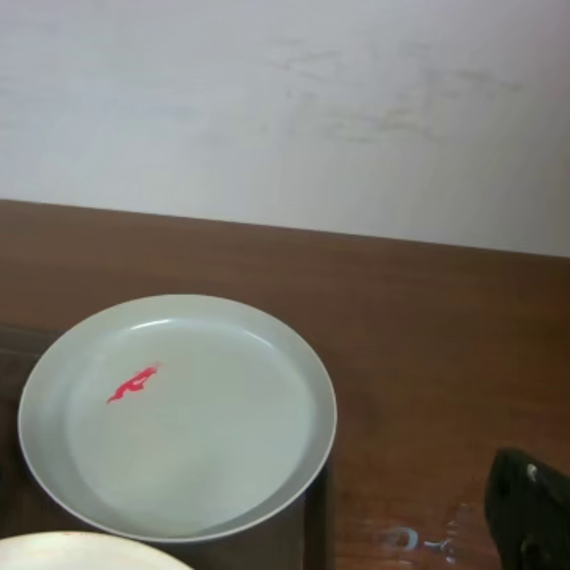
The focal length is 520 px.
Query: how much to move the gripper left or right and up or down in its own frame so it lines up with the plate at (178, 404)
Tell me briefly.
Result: Go 4 cm left and 14 cm down.
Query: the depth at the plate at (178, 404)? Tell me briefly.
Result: The depth is 33 cm.
